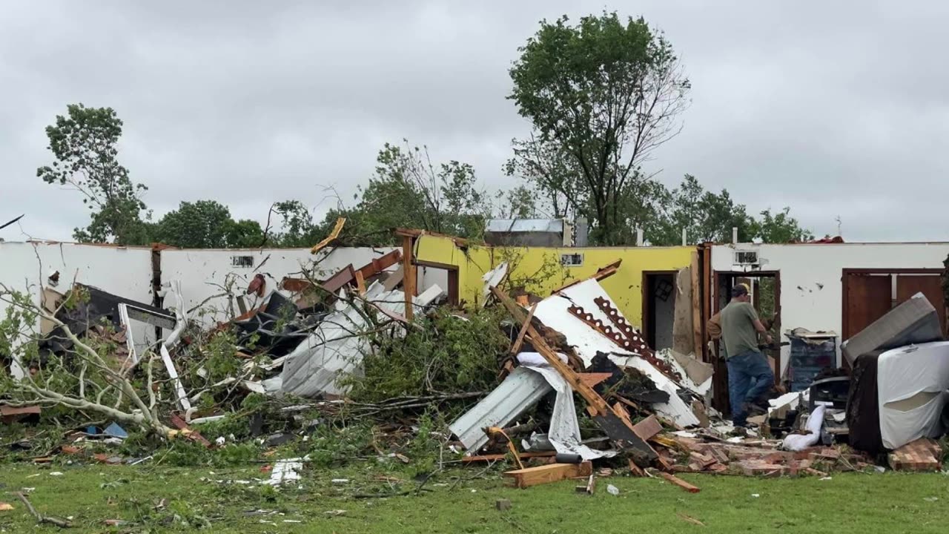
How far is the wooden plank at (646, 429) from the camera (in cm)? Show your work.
Edges: (637, 434), (658, 420)
True span: about 24.2 cm
Apparent span = sqrt((658 - 637)^2 + (434 - 420)^2) = 25 px
Focal length: about 860 px
Distance from the camera = focal length * true span / apparent span = 860 * 24.2 / 25 = 832.5 cm
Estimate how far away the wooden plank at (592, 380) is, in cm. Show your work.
Edges: (577, 374), (612, 374)
True span: about 34.8 cm
Apparent span = 612 - 577 = 35 px
Distance from the camera = focal length * true span / apparent span = 860 * 34.8 / 35 = 855.1 cm
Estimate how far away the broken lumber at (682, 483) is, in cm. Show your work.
Edges: (659, 472), (699, 492)
True span: about 35.4 cm
Apparent span = sqrt((699 - 659)^2 + (492 - 472)^2) = 45 px
Distance from the camera = focal length * true span / apparent span = 860 * 35.4 / 45 = 676.5 cm
